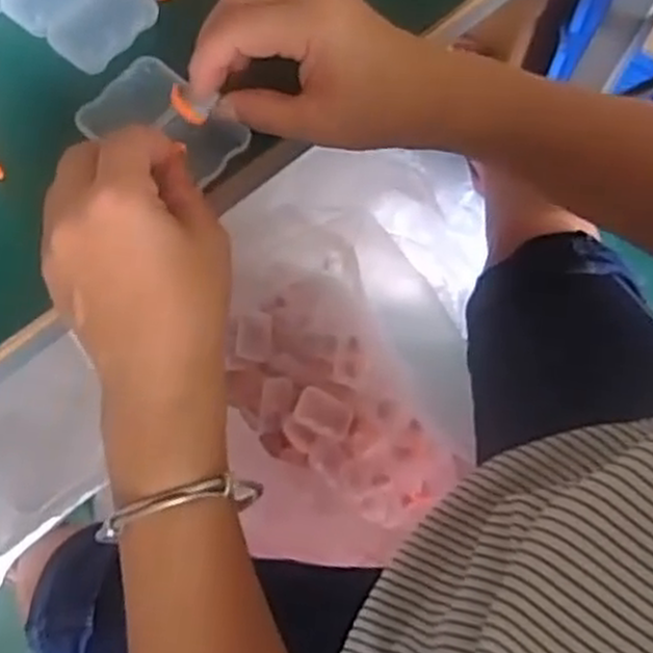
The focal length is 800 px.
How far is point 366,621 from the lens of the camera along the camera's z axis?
423mm

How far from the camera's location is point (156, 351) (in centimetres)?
29.0

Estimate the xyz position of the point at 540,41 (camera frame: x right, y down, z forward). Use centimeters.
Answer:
(26.6, -36.8, 102.7)

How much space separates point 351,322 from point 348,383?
0.198ft

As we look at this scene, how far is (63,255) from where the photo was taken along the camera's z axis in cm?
30.3

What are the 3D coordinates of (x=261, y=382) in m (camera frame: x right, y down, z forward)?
(-0.072, 0.052, 0.834)

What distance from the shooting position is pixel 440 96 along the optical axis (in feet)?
1.133

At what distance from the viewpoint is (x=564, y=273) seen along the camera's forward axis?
2.149ft

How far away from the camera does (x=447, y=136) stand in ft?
1.187

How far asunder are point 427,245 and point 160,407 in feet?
2.473

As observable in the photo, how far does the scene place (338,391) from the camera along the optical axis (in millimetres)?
815

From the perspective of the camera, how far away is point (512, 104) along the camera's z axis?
14.14 inches

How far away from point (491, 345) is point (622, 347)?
3.56 inches

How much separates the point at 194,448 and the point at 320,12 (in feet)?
0.602

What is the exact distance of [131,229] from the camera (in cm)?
28.9

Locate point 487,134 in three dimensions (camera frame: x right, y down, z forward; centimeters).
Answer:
(6.9, -8.7, 35.9)
